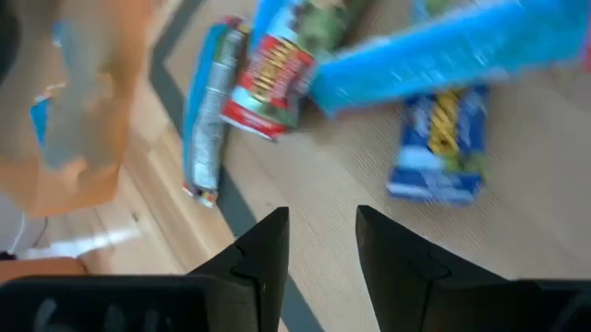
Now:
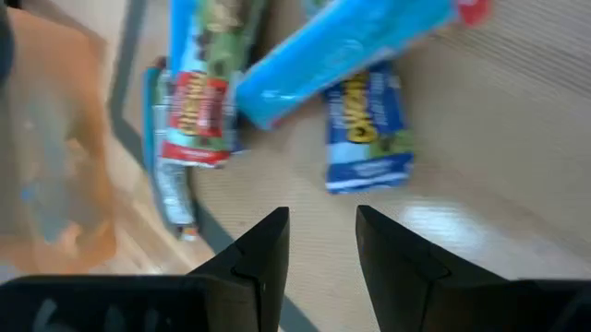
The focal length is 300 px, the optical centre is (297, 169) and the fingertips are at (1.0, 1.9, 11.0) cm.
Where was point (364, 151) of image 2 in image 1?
[440, 162]
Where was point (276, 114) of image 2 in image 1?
[351, 105]
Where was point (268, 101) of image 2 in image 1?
[350, 89]
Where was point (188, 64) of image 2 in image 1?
[278, 29]
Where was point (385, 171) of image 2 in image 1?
[452, 188]
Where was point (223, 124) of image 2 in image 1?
[293, 100]
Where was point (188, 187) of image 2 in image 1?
[220, 154]
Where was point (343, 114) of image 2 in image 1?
[427, 122]
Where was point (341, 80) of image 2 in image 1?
[435, 89]
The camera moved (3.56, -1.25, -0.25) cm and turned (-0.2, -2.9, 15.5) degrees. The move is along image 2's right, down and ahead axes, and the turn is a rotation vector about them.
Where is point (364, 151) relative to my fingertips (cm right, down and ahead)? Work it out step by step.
Match in image 1: (440, 162)
Lens distortion: small
Without the rotation = (440, 162) rotated by (0.2, 2.9, -15.5) degrees = (452, 120)
Shift in x = 452 - 364 = 88 px
Pixels from centre = 452 - 297 = 155 px
Depth = (focal length * move right - pixels from centre * move ahead) / shift = (300 * 3.56 - 155 * (-0.25)) / 88 = (1068 - (-38.75)) / 88 = 1106.75 / 88 = 12.6 cm
Right of the camera = (x - centre x) * depth / focal length = (364 - 297) * 12.6 / 300 = 2.8 cm
Down from the camera = (y - centre y) * depth / focal length = (151 - 169) * 12.6 / 300 = -0.8 cm
Offset = (right, down, depth) - fingertips = (2.8, -0.8, 12.6) - (1.0, 1.9, 11.0) = (1.8, -2.7, 1.6) cm
If I closed now, would that point be between the fingertips? no
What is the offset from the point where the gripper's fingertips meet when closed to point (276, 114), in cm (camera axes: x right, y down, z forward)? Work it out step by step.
Match in image 1: (351, 105)
Lens distortion: small
Without the rotation = (351, 105) rotated by (0.2, 2.9, -15.5) degrees = (347, 89)
Shift in x = 347 - 276 = 71 px
Pixels from centre = 347 - 297 = 50 px
Depth = (focal length * move right - pixels from centre * move ahead) / shift = (300 * 3.56 - 50 * (-0.25)) / 71 = (1068 - (-12.5)) / 71 = 1080.5 / 71 = 15.2 cm
Right of the camera = (x - centre x) * depth / focal length = (276 - 297) * 15.2 / 300 = -1.1 cm
Down from the camera = (y - centre y) * depth / focal length = (114 - 169) * 15.2 / 300 = -2.8 cm
Offset = (right, down, depth) - fingertips = (-1.1, -2.8, 15.2) - (1.0, 1.9, 11.0) = (-2.1, -4.7, 4.2) cm
If I closed now, would that point be between the fingertips? no
